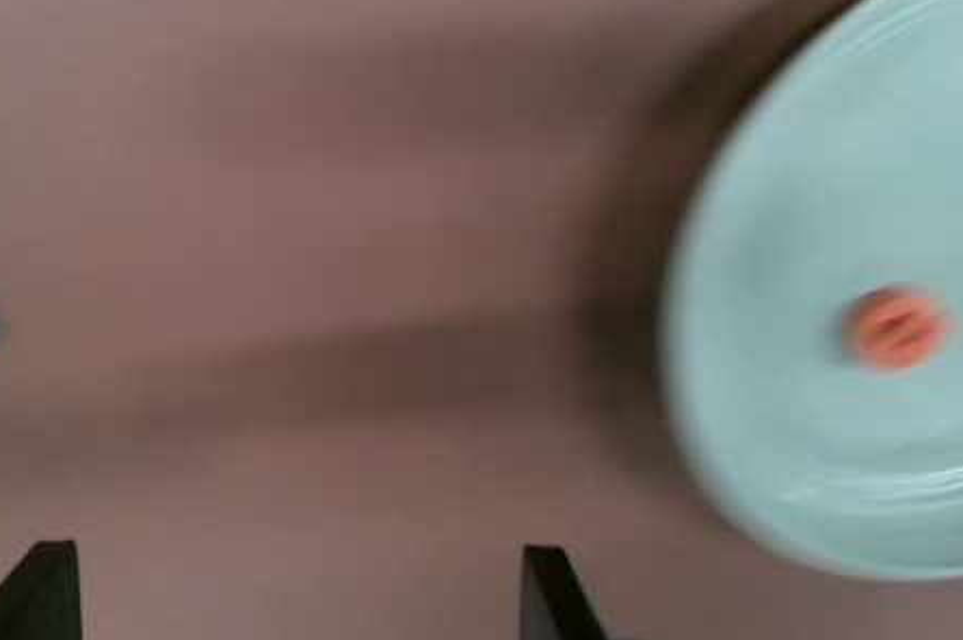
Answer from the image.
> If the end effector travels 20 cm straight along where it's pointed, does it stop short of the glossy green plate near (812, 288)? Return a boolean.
False
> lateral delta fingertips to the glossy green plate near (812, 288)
146 mm right
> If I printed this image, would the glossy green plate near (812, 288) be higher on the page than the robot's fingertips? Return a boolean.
True
